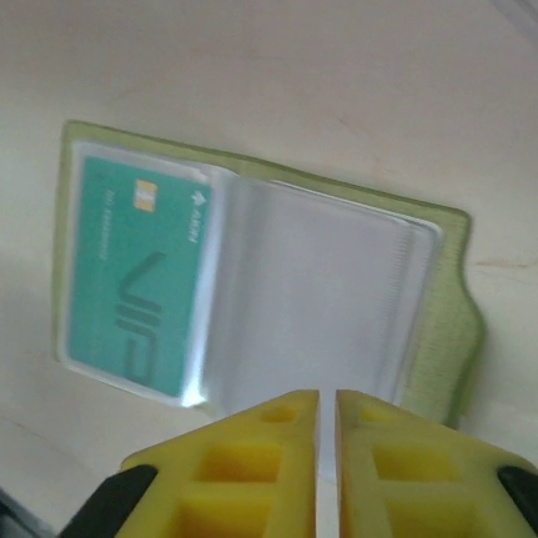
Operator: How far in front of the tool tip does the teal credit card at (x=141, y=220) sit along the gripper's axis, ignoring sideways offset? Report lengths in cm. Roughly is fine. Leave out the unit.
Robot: 10
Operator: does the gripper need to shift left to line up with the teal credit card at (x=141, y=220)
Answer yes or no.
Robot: Yes.
